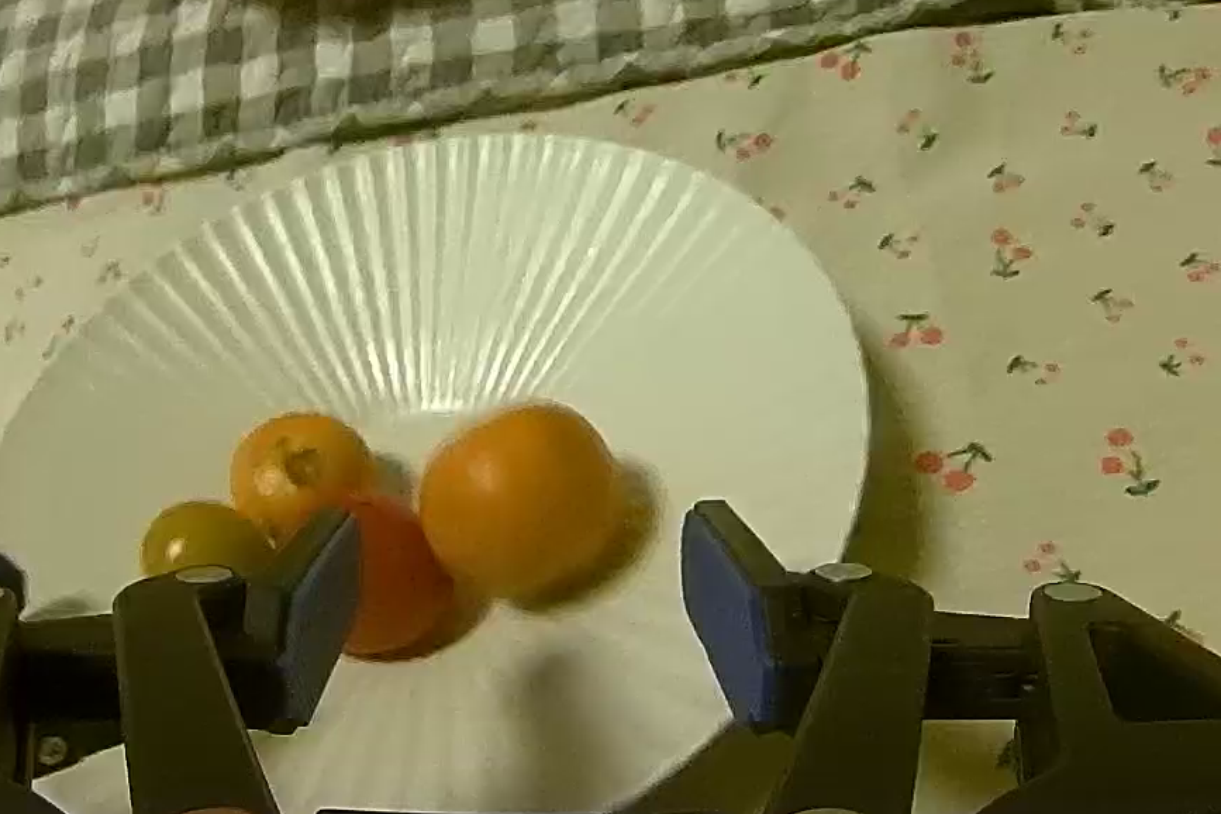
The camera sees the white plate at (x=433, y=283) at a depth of 0.291 meters.
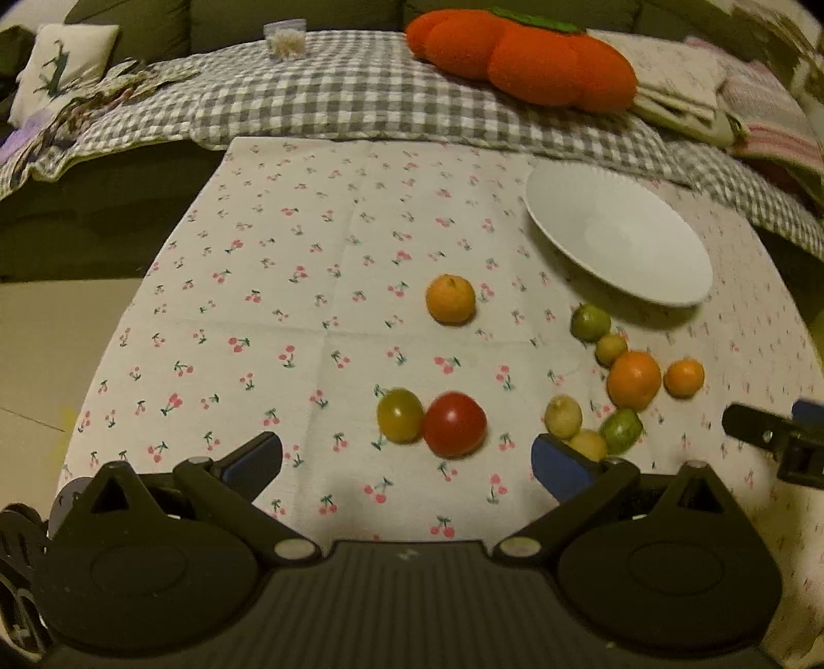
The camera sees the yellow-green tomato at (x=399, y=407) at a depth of 0.222 meters.
